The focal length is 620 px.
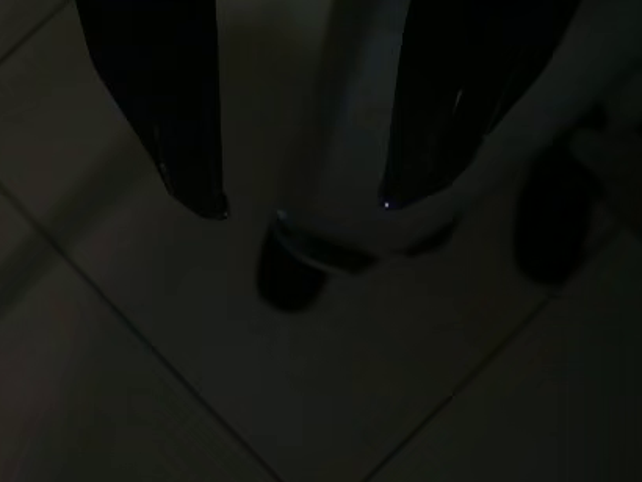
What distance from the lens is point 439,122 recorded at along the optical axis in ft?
0.283

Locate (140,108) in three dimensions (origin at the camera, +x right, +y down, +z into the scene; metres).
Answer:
(-0.023, -0.017, 0.078)

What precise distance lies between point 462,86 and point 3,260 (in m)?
0.673

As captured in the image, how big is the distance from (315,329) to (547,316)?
0.832ft

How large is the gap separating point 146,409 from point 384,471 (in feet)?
0.879

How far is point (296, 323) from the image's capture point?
66.0 cm

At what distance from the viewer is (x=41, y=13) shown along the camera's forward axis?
68.2 cm

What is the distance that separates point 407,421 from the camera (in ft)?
2.199

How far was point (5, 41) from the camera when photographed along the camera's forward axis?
676 millimetres

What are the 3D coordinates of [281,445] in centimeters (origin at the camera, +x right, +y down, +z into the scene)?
(-4.3, 22.1, 65.7)

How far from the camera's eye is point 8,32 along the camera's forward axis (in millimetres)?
678

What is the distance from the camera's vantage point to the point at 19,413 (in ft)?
2.083

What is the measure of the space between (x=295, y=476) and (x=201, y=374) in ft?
0.495

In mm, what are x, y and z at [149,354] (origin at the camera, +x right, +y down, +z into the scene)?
(-186, 123, 650)

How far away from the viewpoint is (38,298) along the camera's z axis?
64.4cm

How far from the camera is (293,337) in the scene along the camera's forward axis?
660mm
